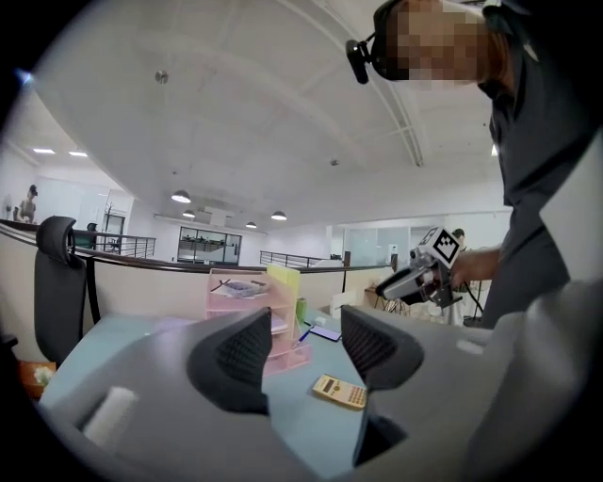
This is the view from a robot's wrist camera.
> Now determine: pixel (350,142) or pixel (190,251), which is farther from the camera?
pixel (190,251)
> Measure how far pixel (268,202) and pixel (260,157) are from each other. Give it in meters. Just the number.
2.72
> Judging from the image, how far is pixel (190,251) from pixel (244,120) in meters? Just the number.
5.69
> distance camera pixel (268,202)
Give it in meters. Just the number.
6.01
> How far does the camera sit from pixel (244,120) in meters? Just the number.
2.20
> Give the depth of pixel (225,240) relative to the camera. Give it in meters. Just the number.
5.65
